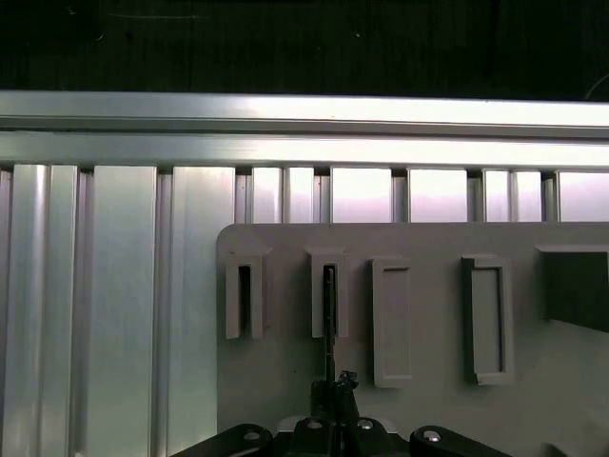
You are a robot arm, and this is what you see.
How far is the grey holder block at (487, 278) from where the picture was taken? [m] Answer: 0.177m.
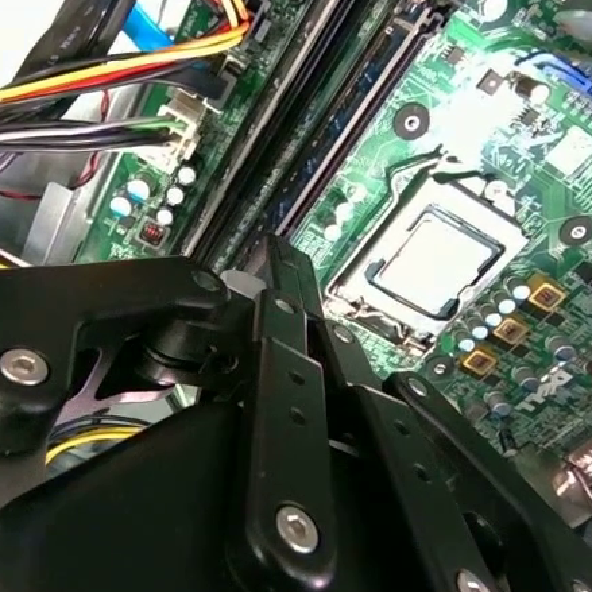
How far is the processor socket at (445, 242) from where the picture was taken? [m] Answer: 0.193m.
